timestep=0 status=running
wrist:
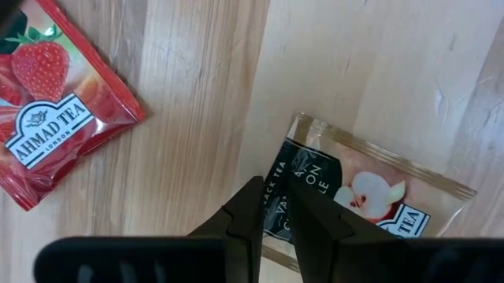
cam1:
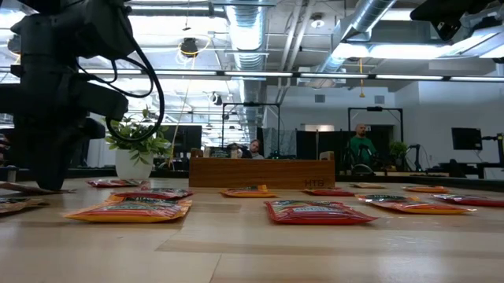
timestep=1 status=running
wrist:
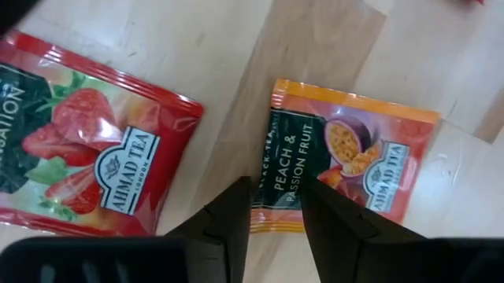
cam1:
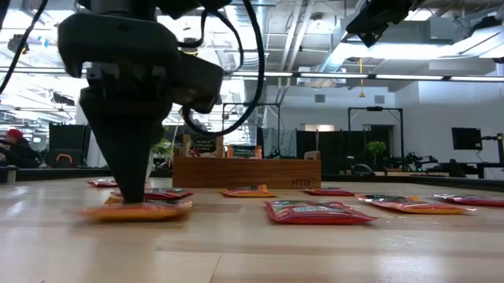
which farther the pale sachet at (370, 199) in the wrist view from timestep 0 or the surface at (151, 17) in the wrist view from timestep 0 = pale sachet at (370, 199) in the wrist view from timestep 0
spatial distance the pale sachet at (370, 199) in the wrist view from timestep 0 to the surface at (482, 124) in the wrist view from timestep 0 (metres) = 0.051
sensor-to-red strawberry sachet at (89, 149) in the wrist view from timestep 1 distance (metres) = 0.088
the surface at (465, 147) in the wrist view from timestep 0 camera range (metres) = 0.101
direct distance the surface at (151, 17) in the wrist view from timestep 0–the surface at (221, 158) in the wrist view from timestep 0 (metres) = 0.054
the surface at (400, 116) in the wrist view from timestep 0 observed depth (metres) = 0.096
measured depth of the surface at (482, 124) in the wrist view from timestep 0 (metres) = 0.099
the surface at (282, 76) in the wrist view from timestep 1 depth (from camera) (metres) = 0.098
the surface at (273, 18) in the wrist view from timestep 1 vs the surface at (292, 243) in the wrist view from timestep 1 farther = surface at (292, 243) in the wrist view from timestep 1
